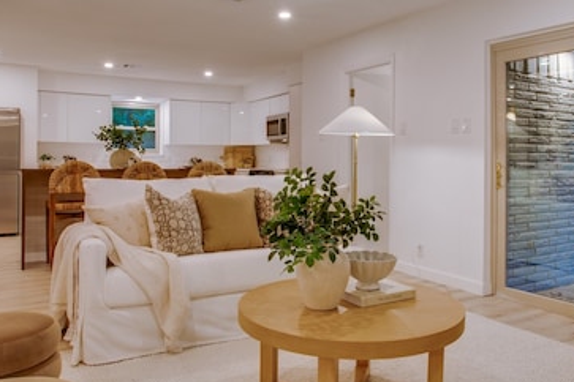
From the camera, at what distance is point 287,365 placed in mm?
2729

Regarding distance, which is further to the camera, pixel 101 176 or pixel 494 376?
pixel 101 176

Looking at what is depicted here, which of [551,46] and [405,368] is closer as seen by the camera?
[405,368]

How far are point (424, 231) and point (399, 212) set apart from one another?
37 cm

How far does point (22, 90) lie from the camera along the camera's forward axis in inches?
299

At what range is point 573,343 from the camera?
3.04m

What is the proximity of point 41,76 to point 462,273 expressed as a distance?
6.68m

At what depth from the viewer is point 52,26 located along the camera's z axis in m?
5.35

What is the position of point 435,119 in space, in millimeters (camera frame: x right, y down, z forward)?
(1294, -624, 4466)

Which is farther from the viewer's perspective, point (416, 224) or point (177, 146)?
point (177, 146)

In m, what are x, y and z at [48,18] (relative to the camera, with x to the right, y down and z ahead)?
(-2.23, -1.63, 5.04)

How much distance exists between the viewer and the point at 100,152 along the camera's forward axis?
845 cm

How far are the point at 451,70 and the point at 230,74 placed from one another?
4541 mm

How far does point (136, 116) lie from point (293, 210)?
292 inches

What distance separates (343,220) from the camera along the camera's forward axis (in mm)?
2141

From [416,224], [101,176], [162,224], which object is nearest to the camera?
[162,224]

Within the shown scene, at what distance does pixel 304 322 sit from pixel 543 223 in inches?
108

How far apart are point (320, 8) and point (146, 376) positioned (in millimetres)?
3312

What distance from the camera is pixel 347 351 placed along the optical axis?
1774 millimetres

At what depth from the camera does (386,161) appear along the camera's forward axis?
5634 millimetres

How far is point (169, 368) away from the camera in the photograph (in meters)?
2.75

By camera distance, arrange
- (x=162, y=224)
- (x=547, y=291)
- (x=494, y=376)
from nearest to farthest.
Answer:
1. (x=494, y=376)
2. (x=162, y=224)
3. (x=547, y=291)

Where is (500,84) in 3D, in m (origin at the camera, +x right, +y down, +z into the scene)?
(1.69, -0.84, 4.02)
